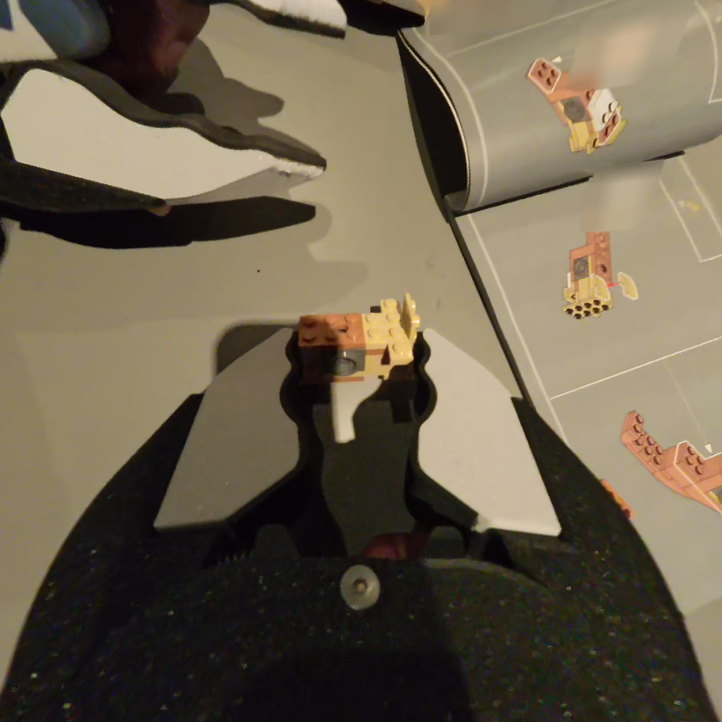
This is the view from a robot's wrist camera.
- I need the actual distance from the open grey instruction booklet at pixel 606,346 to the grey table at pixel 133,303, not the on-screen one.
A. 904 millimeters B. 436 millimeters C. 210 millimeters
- C. 210 millimeters
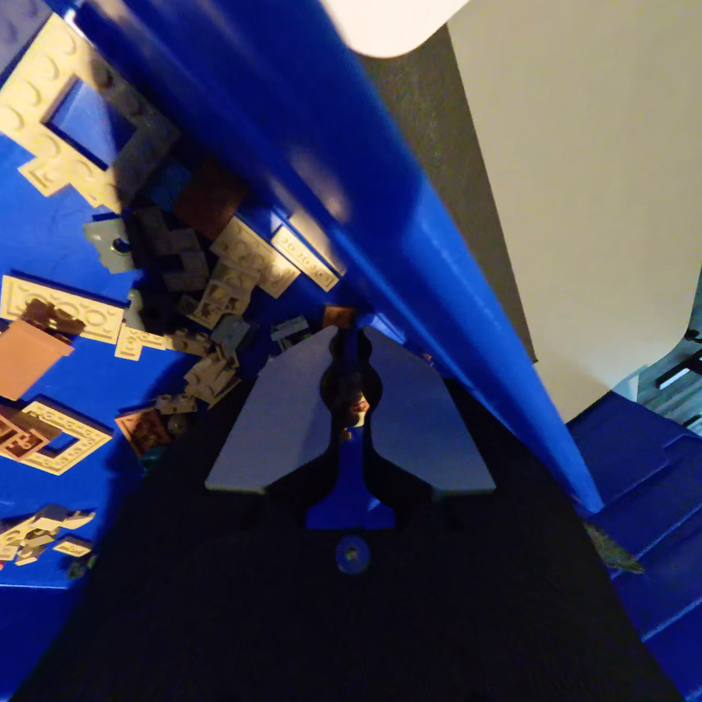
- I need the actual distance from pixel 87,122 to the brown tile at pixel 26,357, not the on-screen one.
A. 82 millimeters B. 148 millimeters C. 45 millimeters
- A. 82 millimeters
